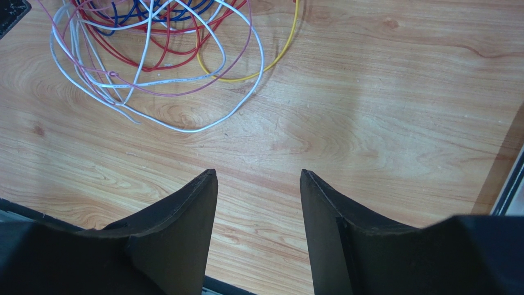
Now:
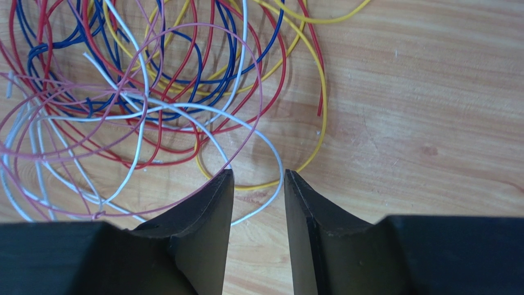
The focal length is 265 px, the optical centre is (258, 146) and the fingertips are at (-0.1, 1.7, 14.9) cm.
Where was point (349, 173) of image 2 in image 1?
[324, 54]
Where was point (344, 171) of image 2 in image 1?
[319, 53]
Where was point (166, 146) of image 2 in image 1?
[174, 50]
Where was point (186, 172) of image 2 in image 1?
[191, 71]
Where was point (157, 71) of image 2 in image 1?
out of view
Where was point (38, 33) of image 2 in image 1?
out of view
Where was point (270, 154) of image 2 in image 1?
[257, 45]
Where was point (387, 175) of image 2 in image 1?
[356, 52]
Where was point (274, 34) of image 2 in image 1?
out of view
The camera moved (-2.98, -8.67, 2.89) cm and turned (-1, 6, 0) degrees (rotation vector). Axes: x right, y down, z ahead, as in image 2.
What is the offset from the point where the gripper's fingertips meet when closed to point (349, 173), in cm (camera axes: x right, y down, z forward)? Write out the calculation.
Same point in image 1: (324, 54)
Lens distortion: small
With the camera's turn undone = (324, 54) rotated by (1, -6, 0) degrees = (295, 51)
Disparity in y = 51 - 173 = -122 px
Pixels from centre = 51 - 146 = -95 px
Depth = (focal length × move down - pixels from centre × move ahead) / disparity = (265 × (-8.67) - (-95) × 2.89) / (-122) = (-2297.55 - (-274.55)) / (-122) = -2023 / (-122) = 16.6 cm
Right of the camera = (x - centre x) × depth / focal length = (349 - 258) × 16.6 / 265 = 5.7 cm
Down from the camera = (y - centre y) × depth / focal length = (173 - 146) × 16.6 / 265 = 1.7 cm
From the fingertips = (right, down, depth) - fingertips = (5.7, 1.7, 16.6) - (-0.1, 1.7, 14.9) = (5.8, 0.0, 1.7) cm
If I closed now, would that point be between the fingertips? no
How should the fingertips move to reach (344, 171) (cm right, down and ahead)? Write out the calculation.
Same point in image 1: (319, 53)
Lens distortion: small
With the camera's turn undone = (319, 53) rotated by (1, -6, 0) degrees = (291, 50)
Disparity in y = 50 - 171 = -121 px
Pixels from centre = 50 - 146 = -96 px
Depth = (focal length × move down - pixels from centre × move ahead) / disparity = (265 × (-8.67) - (-96) × 2.89) / (-121) = (-2297.55 - (-277.44)) / (-121) = -2020.11 / (-121) = 16.7 cm
Right of the camera = (x - centre x) × depth / focal length = (344 - 258) × 16.7 / 265 = 5.4 cm
Down from the camera = (y - centre y) × depth / focal length = (171 - 146) × 16.7 / 265 = 1.6 cm
From the fingertips = (right, down, depth) - fingertips = (5.4, 1.6, 16.7) - (-0.1, 1.7, 14.9) = (5.5, -0.1, 1.8) cm
If I closed now, would that point be between the fingertips? no
